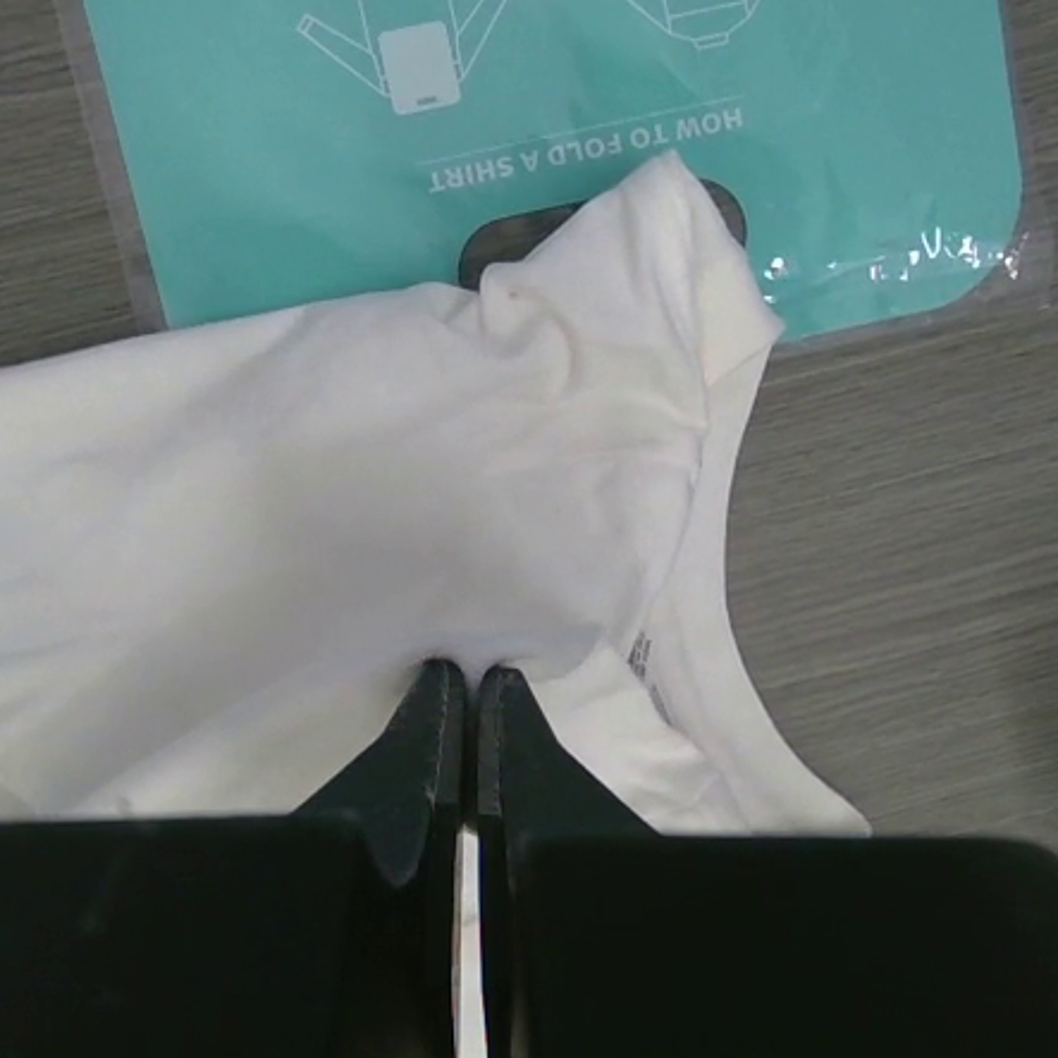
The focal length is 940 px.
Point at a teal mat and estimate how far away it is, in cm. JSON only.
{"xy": [325, 168], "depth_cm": 26.0}
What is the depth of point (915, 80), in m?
0.267
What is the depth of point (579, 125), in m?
0.263
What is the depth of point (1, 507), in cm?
26.6
